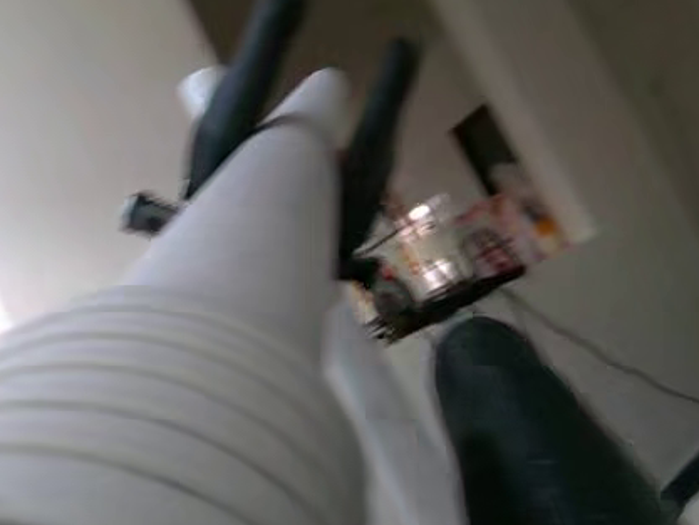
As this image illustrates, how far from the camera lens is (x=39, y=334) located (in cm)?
8.6

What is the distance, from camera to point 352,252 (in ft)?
0.834

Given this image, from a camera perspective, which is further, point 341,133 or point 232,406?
point 341,133

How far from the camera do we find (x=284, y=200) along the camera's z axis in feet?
0.497

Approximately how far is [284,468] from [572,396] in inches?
1.36

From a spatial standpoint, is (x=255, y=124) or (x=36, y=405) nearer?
(x=36, y=405)

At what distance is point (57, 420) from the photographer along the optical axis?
0.070 meters

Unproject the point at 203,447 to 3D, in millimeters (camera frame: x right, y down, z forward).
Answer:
(-15, 19, 70)

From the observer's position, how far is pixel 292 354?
93 mm

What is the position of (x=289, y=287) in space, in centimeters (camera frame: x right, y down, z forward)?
(-1.0, 0.4, 11.5)

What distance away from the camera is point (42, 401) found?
2.86 inches

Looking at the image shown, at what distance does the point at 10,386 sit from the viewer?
0.250 ft

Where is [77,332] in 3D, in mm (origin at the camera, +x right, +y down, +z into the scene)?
(-34, 9, 84)

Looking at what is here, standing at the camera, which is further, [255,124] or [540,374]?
[255,124]

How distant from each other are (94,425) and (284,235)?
0.069 metres

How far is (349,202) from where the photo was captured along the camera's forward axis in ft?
0.804

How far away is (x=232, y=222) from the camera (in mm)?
131
